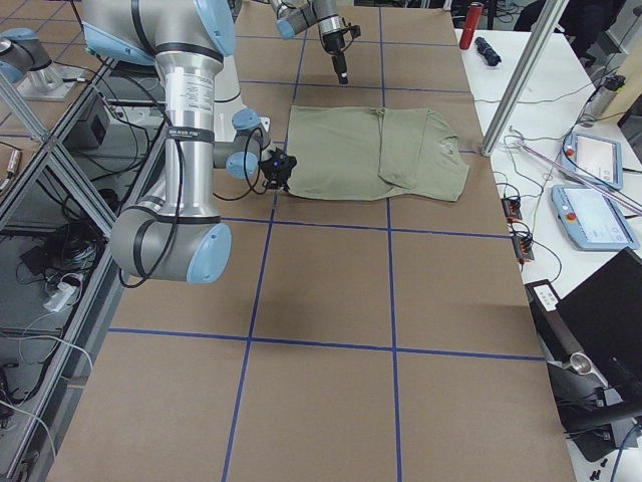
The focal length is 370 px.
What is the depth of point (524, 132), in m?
1.683
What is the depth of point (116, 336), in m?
1.027
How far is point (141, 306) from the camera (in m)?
1.075
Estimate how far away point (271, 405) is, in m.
0.928
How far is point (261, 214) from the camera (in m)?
1.271
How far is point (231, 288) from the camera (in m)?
1.111
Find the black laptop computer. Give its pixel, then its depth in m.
(603, 314), 0.875 m
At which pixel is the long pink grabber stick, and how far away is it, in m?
(570, 173), 1.501 m
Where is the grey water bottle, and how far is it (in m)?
(604, 94), 1.659 m
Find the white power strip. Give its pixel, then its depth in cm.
(66, 290), 185.2 cm
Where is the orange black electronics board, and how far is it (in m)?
(512, 207), 1.378 m
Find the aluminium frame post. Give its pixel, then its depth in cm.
(550, 16), 102.1 cm
